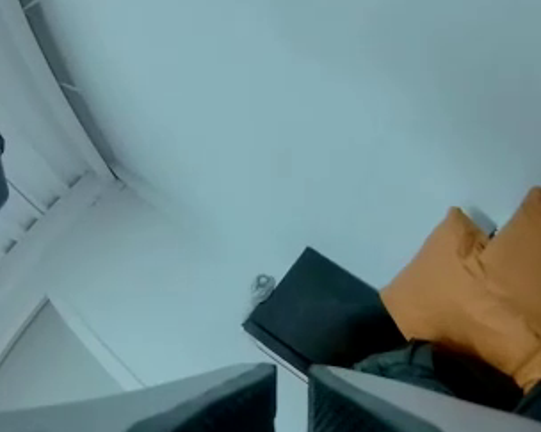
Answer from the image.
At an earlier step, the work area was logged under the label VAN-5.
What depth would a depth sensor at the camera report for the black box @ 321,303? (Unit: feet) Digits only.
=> 3.7
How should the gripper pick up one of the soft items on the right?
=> Pinch a loose fold or corner gently.
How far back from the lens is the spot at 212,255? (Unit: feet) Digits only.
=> 6.9
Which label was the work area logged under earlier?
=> The work area was logged under the label VAN-5.
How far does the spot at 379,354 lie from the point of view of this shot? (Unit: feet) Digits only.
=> 2.0
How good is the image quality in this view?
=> The picture is rather soft and blurry, with a cool bluish tint over the wall.
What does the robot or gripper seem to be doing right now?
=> The task isn't clear, but the gripper is empty and facing a wall with some soft items and a dark boxy object nearby.
